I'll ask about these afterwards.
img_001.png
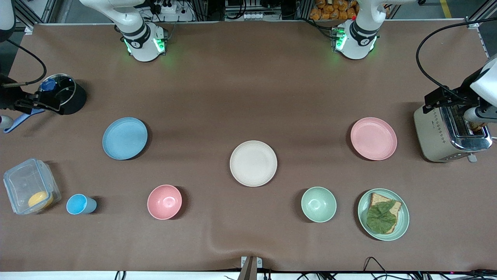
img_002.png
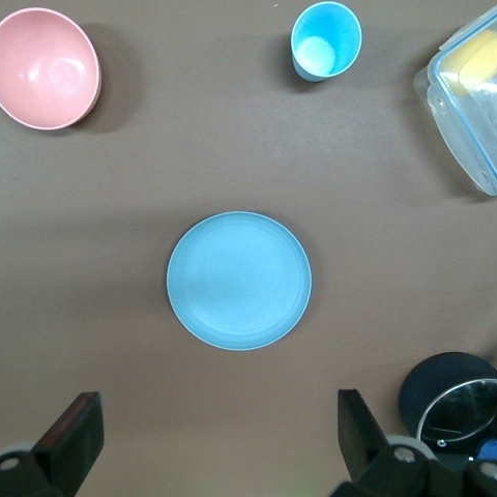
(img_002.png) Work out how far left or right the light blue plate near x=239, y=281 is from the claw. Right: 0.3 centimetres
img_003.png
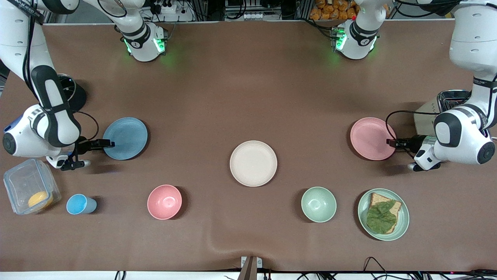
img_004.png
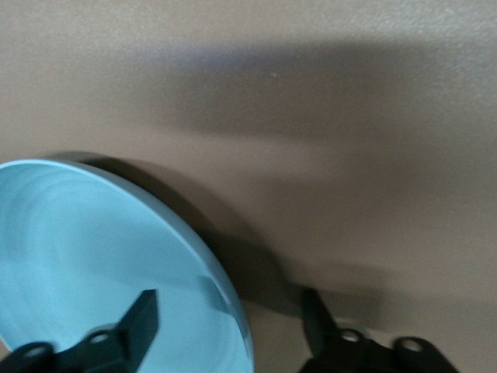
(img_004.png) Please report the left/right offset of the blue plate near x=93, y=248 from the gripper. Left: 8.4 centimetres
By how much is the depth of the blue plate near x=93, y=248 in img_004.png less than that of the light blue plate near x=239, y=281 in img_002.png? 39.2 centimetres
